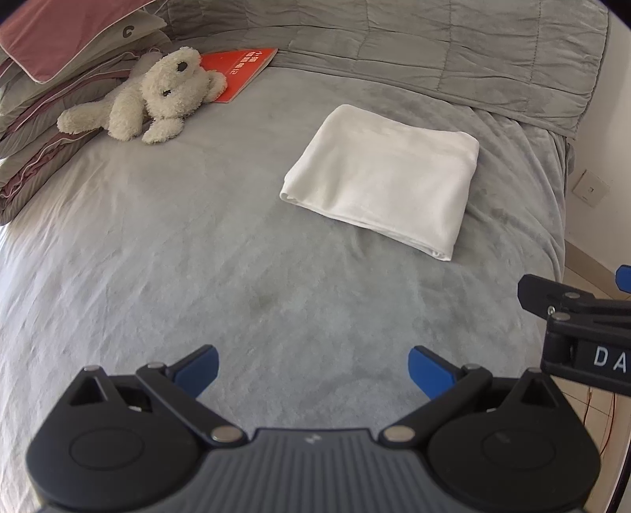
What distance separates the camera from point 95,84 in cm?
40.2

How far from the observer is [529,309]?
0.119 metres

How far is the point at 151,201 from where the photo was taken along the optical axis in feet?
1.056

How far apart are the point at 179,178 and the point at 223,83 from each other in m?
0.220

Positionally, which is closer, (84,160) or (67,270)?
(67,270)

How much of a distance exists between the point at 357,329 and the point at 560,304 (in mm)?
152

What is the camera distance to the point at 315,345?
22.2 cm

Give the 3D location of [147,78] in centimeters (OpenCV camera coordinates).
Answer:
(-26.5, -31.7, 33.3)

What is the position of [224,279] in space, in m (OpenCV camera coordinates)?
(-0.082, 0.002, 0.260)

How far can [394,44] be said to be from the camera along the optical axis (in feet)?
1.149

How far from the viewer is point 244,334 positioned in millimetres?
233

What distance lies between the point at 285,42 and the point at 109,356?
1.892ft

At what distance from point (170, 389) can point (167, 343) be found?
18.1 cm

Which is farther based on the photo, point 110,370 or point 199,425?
point 110,370

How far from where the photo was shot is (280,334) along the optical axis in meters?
0.230

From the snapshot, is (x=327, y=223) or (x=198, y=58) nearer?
(x=327, y=223)

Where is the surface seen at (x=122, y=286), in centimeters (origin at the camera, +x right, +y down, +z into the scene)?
(-20.7, 0.9, 27.0)

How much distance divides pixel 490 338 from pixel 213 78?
1.789 ft

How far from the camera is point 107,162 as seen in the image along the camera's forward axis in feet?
1.262

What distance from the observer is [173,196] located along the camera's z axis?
320 mm

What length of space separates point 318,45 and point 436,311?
0.481 metres

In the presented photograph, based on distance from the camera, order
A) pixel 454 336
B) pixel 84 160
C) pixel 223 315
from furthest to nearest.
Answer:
1. pixel 84 160
2. pixel 223 315
3. pixel 454 336

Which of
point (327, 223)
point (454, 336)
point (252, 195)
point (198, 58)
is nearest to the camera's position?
point (454, 336)
